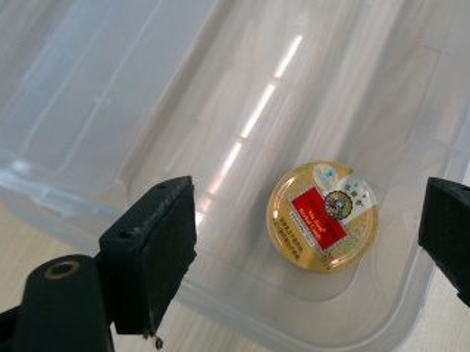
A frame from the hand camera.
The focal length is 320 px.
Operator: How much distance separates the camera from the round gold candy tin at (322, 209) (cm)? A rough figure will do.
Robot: 20 cm.
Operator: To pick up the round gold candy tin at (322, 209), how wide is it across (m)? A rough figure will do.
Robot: 0.07 m.
